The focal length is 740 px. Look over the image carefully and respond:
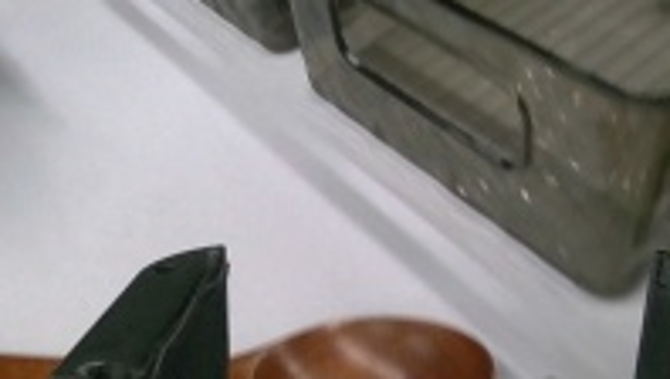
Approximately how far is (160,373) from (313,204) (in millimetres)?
184

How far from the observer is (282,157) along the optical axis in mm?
271

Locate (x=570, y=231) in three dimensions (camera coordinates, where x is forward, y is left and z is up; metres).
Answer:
(0.200, -0.065, -0.012)

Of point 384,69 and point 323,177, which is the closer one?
point 323,177

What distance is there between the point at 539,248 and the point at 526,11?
12.7 centimetres

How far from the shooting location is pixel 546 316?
0.205 m

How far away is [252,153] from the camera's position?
27.5 centimetres

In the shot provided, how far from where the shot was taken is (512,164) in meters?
0.204

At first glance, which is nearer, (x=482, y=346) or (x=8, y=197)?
(x=482, y=346)

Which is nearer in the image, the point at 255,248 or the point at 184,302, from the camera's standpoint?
the point at 184,302

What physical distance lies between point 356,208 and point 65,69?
16.6cm

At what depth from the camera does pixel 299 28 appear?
0.881 ft

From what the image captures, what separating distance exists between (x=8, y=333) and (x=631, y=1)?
26.3 centimetres

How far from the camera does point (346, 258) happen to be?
0.233 meters

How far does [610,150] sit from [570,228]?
0.035 metres

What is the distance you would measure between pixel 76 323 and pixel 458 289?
12.2 cm

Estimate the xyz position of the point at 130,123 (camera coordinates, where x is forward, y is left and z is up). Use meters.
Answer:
(0.301, 0.082, 0.026)

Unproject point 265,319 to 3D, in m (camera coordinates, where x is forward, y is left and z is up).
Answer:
(0.223, 0.021, -0.040)

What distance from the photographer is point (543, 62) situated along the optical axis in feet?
0.556

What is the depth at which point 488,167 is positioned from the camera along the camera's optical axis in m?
0.216

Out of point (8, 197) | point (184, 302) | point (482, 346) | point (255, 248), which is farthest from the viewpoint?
point (8, 197)

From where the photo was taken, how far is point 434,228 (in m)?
0.235

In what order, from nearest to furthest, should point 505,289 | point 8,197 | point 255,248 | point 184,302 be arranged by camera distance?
point 184,302, point 505,289, point 255,248, point 8,197
